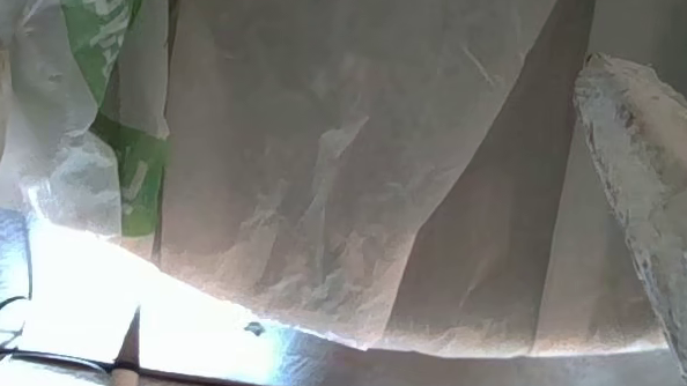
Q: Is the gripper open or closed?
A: Can't tell from this view
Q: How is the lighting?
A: It is uneven, with a blown-out bright area at the lower left and a dim, hazy look elsewhere.
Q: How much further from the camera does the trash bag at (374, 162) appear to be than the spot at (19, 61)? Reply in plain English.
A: The depth gap between the spot at (19, 61) and the farther trash bag at (374, 162) is 7.8 centimeters.
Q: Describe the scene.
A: A large, wrinkled, brownish-grey sheet that looks like paper or thin plastic fills most of the view. Crinkled translucent plastic with green printed areas is at the upper left, and a rough, whitish object juts in from the right. Very bright light and a dark cable show at the lower left.
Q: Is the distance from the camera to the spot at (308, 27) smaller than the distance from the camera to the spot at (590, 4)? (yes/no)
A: yes
